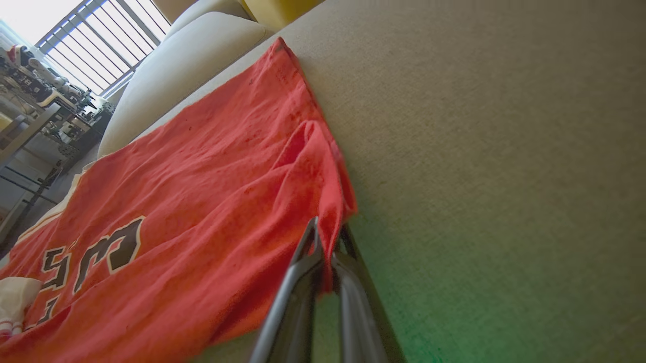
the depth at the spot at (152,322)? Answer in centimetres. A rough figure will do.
around 13 centimetres
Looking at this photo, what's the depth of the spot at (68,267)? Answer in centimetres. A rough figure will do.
around 19 centimetres
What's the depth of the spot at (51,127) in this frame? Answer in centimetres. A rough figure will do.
around 224 centimetres
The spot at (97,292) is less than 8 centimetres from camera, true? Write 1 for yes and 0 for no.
0
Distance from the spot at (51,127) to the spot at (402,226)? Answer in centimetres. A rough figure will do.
around 345 centimetres
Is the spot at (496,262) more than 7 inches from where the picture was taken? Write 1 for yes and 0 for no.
0
